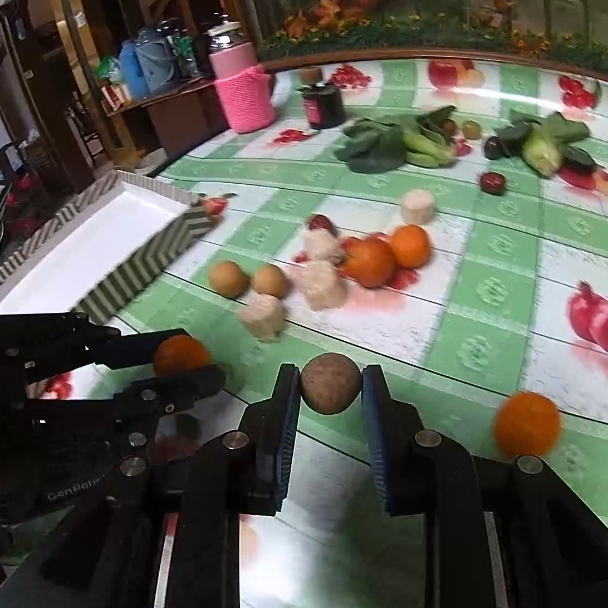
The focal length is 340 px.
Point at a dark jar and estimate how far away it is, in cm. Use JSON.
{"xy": [322, 107], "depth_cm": 42.2}
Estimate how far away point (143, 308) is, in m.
0.253
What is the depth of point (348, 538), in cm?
12.2
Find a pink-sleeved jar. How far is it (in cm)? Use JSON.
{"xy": [244, 87], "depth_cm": 44.1}
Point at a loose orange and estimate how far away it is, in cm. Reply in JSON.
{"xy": [526, 424], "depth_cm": 12.1}
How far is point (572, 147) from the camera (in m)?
0.278
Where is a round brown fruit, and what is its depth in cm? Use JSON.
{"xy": [331, 382], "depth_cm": 11.0}
